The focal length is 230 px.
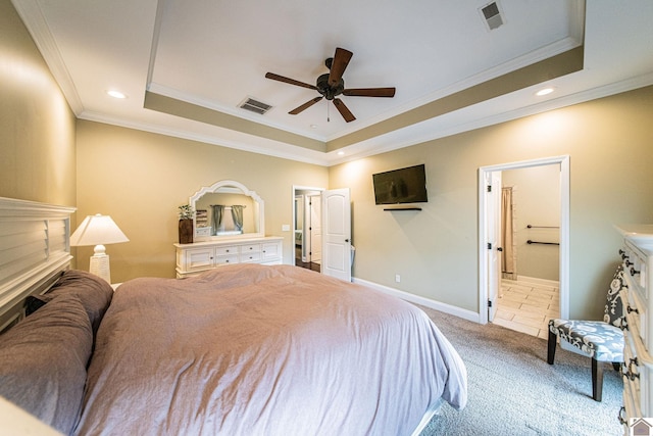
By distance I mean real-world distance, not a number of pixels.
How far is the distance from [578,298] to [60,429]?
146 inches

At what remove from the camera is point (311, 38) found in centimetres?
193

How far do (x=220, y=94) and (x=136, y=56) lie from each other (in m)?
1.05

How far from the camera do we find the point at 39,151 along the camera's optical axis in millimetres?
1606

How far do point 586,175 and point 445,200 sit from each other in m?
1.34

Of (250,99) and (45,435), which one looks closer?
(45,435)

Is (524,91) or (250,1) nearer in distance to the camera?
(250,1)

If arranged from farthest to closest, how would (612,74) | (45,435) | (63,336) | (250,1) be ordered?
1. (612,74)
2. (250,1)
3. (63,336)
4. (45,435)

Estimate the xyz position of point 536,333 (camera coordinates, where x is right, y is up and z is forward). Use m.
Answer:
(2.49, -1.37, 2.68)

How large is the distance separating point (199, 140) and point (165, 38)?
1.63m

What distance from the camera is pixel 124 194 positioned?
9.35ft

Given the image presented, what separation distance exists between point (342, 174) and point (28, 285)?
4234mm

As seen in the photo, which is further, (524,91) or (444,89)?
(444,89)

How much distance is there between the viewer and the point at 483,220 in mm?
2885

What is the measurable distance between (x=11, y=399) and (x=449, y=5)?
9.21 feet

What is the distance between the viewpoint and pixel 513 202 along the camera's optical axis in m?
4.70

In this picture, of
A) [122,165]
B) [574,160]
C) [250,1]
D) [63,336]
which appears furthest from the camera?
[122,165]

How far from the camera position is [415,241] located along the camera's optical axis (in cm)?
356

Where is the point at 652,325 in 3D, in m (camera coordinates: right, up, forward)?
(1.03, -0.34, 0.71)

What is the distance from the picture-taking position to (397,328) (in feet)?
4.55

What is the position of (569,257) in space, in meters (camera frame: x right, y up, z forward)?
(2.51, -0.41, 2.33)

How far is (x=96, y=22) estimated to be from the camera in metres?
1.46

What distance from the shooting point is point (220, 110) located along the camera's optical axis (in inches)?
121
